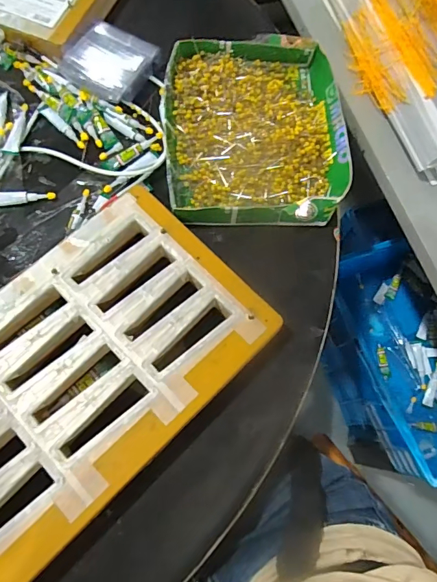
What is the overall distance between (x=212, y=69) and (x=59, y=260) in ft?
1.097

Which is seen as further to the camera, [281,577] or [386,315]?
[386,315]

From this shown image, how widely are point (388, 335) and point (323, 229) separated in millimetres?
368

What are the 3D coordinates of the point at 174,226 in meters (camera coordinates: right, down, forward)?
(-0.049, -0.071, 0.463)

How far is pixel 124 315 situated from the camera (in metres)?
0.431

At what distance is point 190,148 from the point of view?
1.767 feet

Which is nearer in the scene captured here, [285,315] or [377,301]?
[285,315]

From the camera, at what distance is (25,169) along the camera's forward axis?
53.4cm

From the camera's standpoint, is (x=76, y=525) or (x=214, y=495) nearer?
(x=76, y=525)

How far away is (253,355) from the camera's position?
42.9 cm

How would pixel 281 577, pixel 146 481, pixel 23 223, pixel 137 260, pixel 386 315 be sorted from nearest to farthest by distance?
pixel 281 577
pixel 146 481
pixel 137 260
pixel 23 223
pixel 386 315

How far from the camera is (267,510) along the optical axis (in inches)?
18.58

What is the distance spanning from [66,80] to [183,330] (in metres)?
0.384

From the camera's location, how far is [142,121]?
558 mm

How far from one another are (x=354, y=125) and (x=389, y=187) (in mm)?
109

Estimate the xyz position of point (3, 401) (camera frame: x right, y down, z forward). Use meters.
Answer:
(-0.202, 0.104, 0.397)

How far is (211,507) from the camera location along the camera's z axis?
1.392 ft

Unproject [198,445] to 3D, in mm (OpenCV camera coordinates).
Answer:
(-21, 159, 434)

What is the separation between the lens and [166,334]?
42.5 centimetres

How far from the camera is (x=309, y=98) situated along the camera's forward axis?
584 mm

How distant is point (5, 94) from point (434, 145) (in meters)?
0.560

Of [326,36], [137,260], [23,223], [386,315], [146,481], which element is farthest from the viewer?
[386,315]

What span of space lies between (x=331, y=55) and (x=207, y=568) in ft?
2.235
